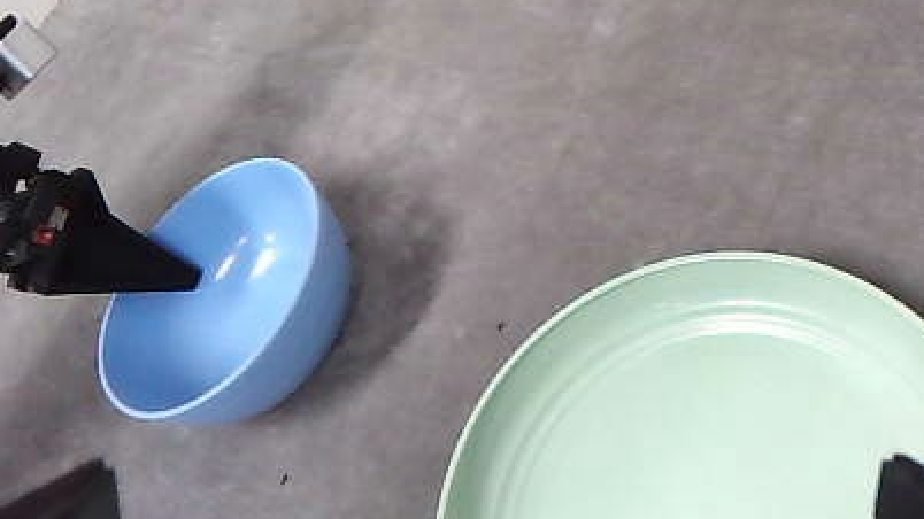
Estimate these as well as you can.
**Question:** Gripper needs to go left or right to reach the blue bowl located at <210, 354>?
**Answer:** Left

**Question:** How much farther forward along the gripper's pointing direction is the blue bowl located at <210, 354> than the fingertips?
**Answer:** 355 mm

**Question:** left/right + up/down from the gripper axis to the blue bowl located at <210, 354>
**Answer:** Left 142 mm, then down 166 mm

